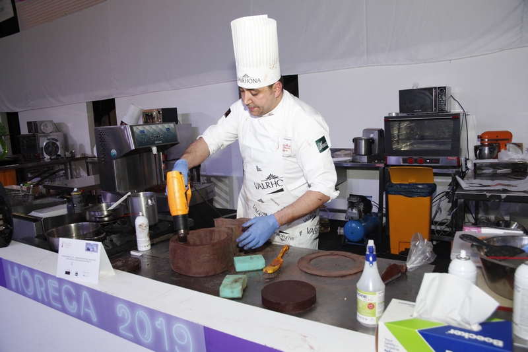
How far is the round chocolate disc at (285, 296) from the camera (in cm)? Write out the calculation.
Edges: (261, 296), (316, 296)
Actual span ~ 17.6 cm
Span in the image = 316 - 261 = 55 px
Focal length ~ 370 px
Depth = focal length * actual span / span in the image = 370 * 17.6 / 55 = 118.4 cm
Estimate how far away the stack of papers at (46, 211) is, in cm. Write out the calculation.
Edges: (29, 215), (66, 207)
Actual span ~ 22.1 cm
Span in the image = sqrt((66 - 29)**2 + (215 - 207)**2) = 38 px
Depth = focal length * actual span / span in the image = 370 * 22.1 / 38 = 215.2 cm
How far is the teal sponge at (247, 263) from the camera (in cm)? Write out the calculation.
Edges: (233, 264), (265, 261)
Actual span ~ 12.4 cm
Span in the image = sqrt((265 - 233)**2 + (264 - 261)**2) = 32 px
Depth = focal length * actual span / span in the image = 370 * 12.4 / 32 = 143.4 cm
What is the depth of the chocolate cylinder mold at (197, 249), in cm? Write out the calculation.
Edges: (169, 252), (234, 252)
Actual span ~ 25.0 cm
Span in the image = 234 - 169 = 65 px
Depth = focal length * actual span / span in the image = 370 * 25.0 / 65 = 142.3 cm
